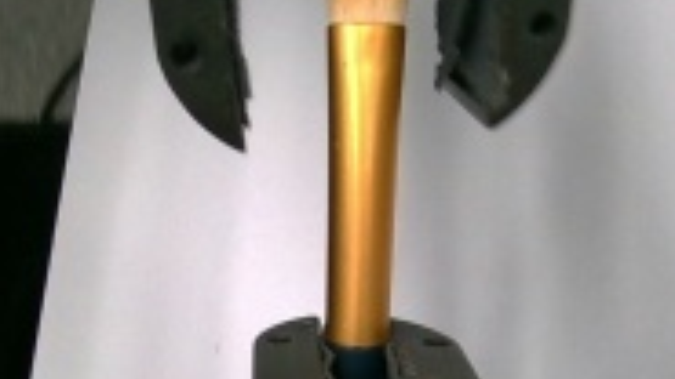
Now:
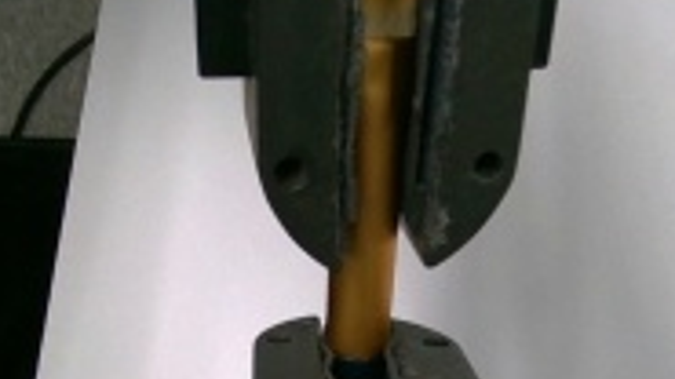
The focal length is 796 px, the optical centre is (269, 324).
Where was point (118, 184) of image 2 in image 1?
[115, 133]
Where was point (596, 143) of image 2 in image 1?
[615, 74]
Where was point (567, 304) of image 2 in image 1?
[587, 239]
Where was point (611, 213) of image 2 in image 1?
[633, 144]
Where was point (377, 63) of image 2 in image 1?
moved
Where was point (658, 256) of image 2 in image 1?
out of view
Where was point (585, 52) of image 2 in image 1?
out of view
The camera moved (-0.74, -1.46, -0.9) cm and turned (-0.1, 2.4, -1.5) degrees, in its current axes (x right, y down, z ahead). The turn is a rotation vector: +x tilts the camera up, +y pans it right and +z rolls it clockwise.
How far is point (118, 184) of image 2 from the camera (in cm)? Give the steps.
Same point in image 1: (115, 133)
Lens distortion: small
Without the rotation = (115, 133) rotated by (0.1, -2.4, 1.5) degrees = (85, 125)
Parallax in y = 125 - 184 = -59 px
Pixels from centre = 125 - 324 = -199 px
Depth = (focal length · move down - pixels from centre · move ahead) / parallax = (796 · (-1.46) - (-199) · (-0.9)) / (-59) = (-1162.16 - 179.1) / (-59) = -1341.26 / (-59) = 22.7 cm
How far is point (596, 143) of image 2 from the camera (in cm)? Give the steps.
Same point in image 1: (615, 74)
Lens distortion: small
Without the rotation = (615, 74) rotated by (0.1, -2.4, 1.5) degrees = (583, 85)
Parallax in y = 85 - 143 = -58 px
Pixels from centre = 85 - 324 = -239 px
Depth = (focal length · move down - pixels from centre · move ahead) / parallax = (796 · (-1.46) - (-239) · (-0.9)) / (-58) = (-1162.16 - 215.1) / (-58) = -1377.26 / (-58) = 23.7 cm
